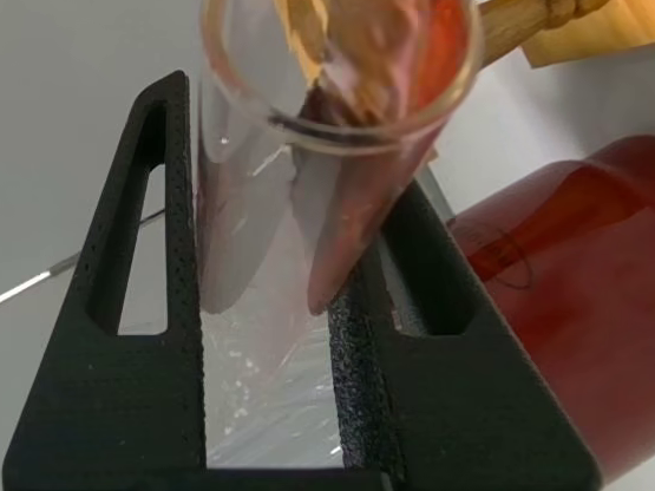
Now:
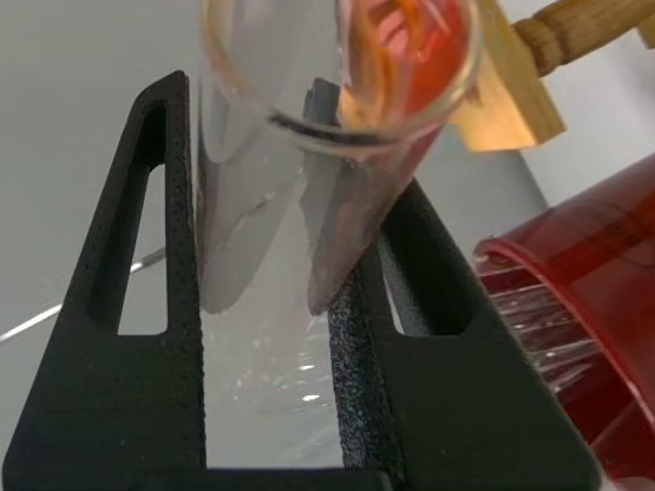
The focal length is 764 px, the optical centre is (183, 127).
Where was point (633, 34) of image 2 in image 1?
[518, 54]
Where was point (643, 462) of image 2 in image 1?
hidden
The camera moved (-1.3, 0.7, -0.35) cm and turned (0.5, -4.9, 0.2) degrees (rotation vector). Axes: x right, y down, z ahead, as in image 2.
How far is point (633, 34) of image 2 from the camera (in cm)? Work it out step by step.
In image 1: (518, 54)
Lens distortion: small
With the camera's turn undone = (518, 54) rotated by (-0.5, 4.9, -0.2) degrees = (599, 56)
Parallax in x = 599 - 633 = -34 px
Pixels from centre = 599 - 183 = 416 px
Depth = (focal length * move right - pixels from centre * move ahead) / parallax = (764 * (-1.3) - 416 * (-0.35)) / (-34) = (-993.2 - (-145.6)) / (-34) = -847.6 / (-34) = 24.9 cm
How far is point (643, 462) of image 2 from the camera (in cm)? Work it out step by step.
In image 1: hidden, so can't triangulate
Depth: about 21.1 cm
